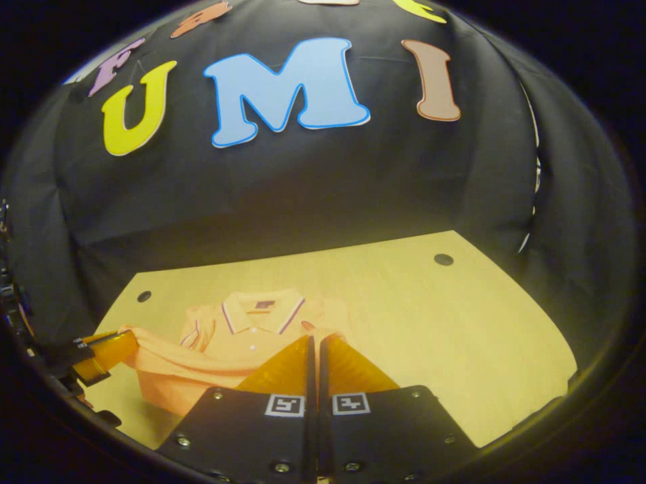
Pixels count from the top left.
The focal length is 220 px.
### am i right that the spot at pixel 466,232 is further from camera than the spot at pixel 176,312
yes

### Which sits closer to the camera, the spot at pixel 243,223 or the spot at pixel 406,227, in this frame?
spot at pixel 243,223

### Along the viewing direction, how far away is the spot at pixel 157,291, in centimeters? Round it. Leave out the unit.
45

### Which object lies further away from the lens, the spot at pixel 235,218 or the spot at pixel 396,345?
spot at pixel 235,218

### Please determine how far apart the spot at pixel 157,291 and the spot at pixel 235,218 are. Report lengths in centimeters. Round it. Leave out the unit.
33

